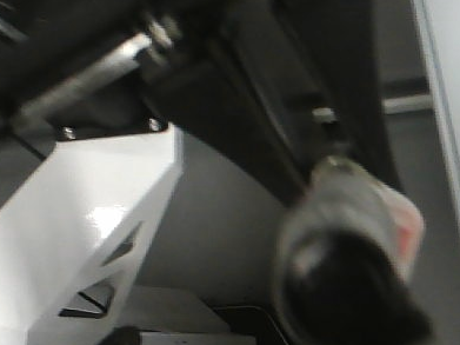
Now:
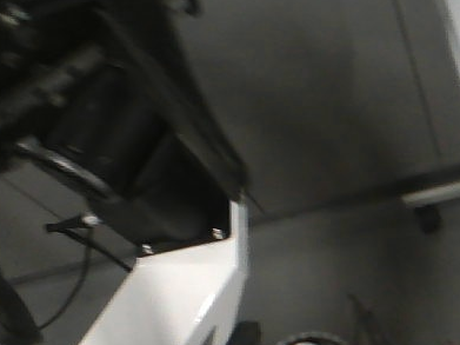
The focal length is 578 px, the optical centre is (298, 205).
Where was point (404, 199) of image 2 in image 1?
[314, 113]
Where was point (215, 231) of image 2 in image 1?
[152, 121]
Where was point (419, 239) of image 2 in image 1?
hidden
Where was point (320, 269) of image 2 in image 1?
[218, 176]
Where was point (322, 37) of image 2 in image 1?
out of view
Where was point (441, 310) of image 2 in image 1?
hidden
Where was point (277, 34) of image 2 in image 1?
out of view
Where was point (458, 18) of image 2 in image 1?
out of view
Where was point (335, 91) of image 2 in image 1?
out of view
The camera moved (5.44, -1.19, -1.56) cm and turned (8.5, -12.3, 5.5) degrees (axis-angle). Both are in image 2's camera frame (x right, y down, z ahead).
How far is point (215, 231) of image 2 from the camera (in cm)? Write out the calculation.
In image 1: (152, 121)
Lens distortion: small
With the camera's turn undone = (152, 121) rotated by (-8.5, 12.3, -5.5) degrees = (277, 217)
Shift in x = 277 − 215 = 62 px
Pixels from centre = 277 − 298 = -21 px
Depth = (focal length × move right − pixels from centre × move ahead) ÷ shift = (578 × 5.44 − (-21) × (-1.56)) ÷ 62 = (3144.32 − 32.76) ÷ 62 = 3111.56 ÷ 62 = 50.2 cm
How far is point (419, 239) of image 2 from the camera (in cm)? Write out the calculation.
In image 1: hidden, so can't triangulate
Depth by eye ≈ 127.8 cm
